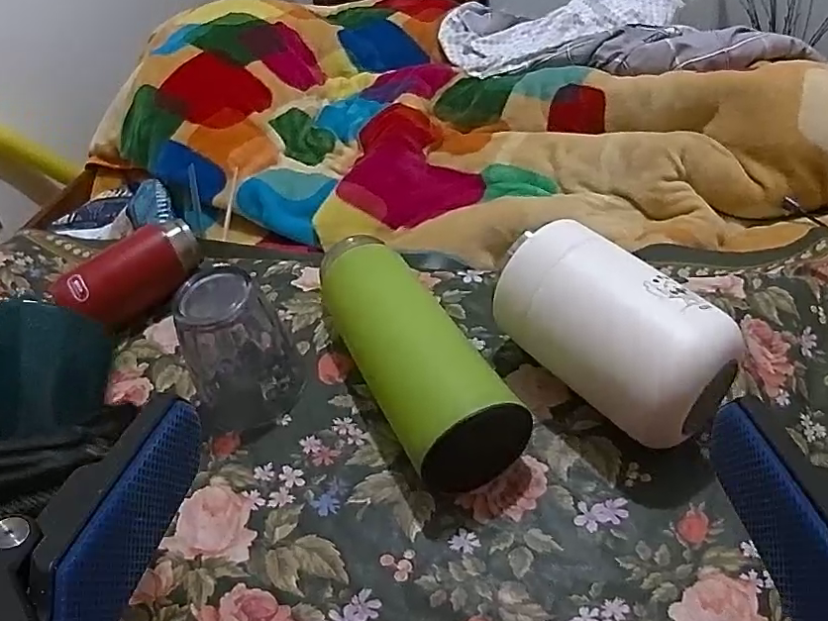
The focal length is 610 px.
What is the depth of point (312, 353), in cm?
40.7
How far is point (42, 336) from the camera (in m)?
0.20
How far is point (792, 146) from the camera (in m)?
0.61
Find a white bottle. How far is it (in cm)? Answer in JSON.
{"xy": [643, 348], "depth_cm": 28.9}
